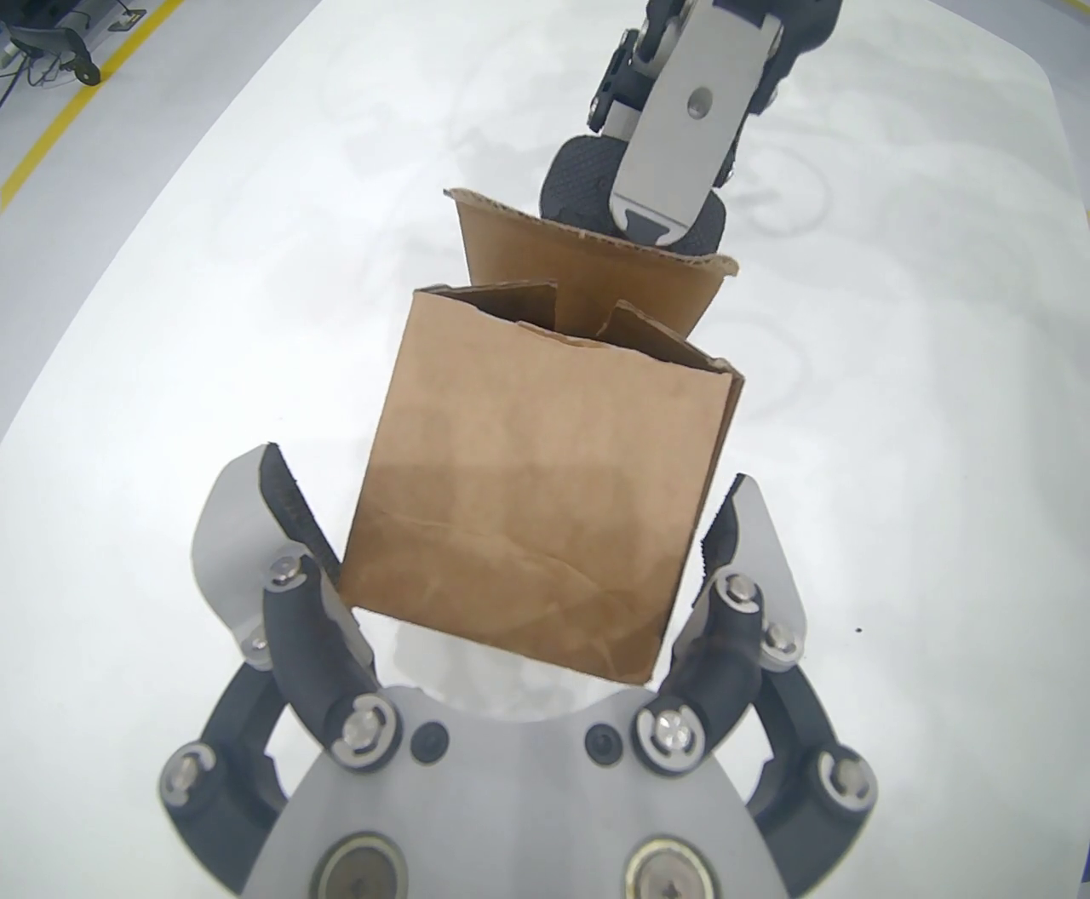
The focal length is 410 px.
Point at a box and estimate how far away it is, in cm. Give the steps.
Position in the image: (542, 463)
Edge pixels: (381, 415), (700, 509)
Size in the image = √((700 − 381)² + (509 − 415)²) = 333 px
Actual size ≈ 8.0 cm
Depth = focal length × actual size ÷ size in the image = 410 × 8.0 ÷ 333 = 9.8 cm
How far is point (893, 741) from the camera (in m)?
0.159
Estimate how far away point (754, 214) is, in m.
0.227
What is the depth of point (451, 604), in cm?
9.5
